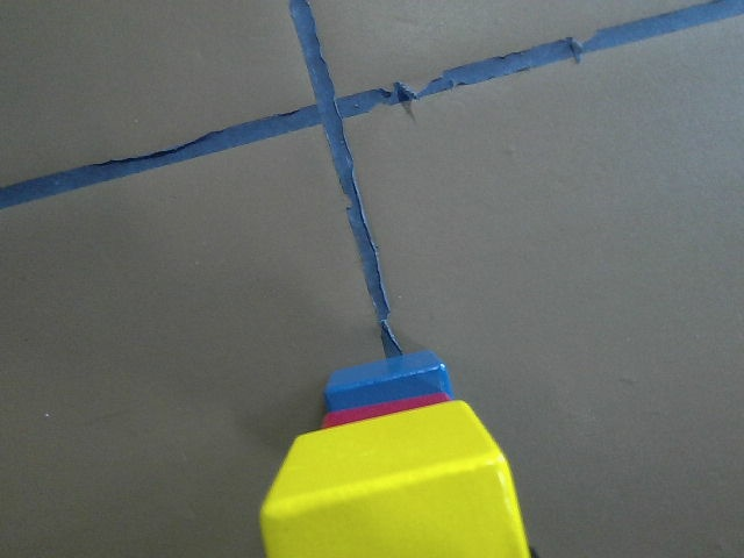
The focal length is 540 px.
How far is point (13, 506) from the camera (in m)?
0.255
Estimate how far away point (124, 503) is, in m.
0.256
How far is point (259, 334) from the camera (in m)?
0.260
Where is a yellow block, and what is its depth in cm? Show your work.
Location: (414, 483)
Edges: (276, 479), (512, 479)
Size in pixels = 512 - 276 = 236 px
Physical size ≈ 5.9 cm
Distance = focal length × physical size / size in pixels = 540 × 5.9 / 236 = 13.5 cm
